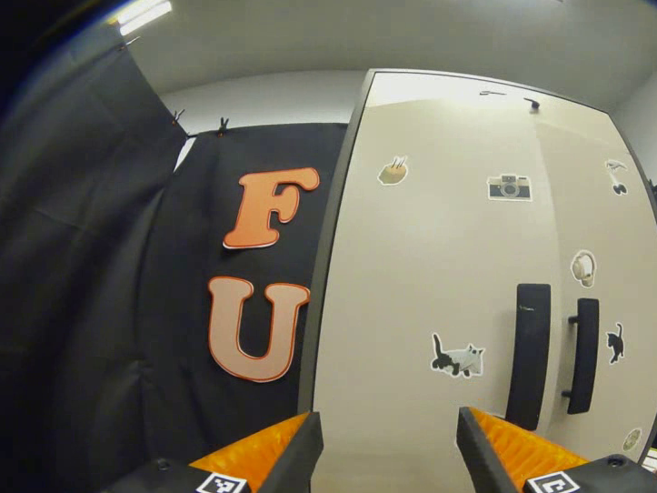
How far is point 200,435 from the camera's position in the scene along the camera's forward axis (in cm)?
69.2

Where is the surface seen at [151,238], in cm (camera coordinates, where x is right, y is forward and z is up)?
(-57.4, 81.2, 4.7)

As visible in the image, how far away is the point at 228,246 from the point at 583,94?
242.6cm

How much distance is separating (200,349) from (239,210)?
46.2cm

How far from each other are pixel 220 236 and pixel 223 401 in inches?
21.15

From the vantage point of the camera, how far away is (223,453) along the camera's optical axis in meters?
0.085

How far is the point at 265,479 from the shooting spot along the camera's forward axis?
0.070 meters

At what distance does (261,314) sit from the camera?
2.335ft

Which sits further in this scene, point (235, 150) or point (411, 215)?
point (235, 150)

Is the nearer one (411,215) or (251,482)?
(251,482)

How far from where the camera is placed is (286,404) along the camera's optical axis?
66.7 centimetres

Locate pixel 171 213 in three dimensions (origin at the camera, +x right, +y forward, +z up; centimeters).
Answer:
(-51.3, 84.1, 13.4)

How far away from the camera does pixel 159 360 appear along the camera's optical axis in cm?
73.7

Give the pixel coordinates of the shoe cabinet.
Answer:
(482,314)

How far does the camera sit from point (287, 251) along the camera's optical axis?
0.752 metres

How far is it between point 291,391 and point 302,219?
1.693 feet

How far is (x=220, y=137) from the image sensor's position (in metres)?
0.970

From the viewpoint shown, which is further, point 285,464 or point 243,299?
point 243,299
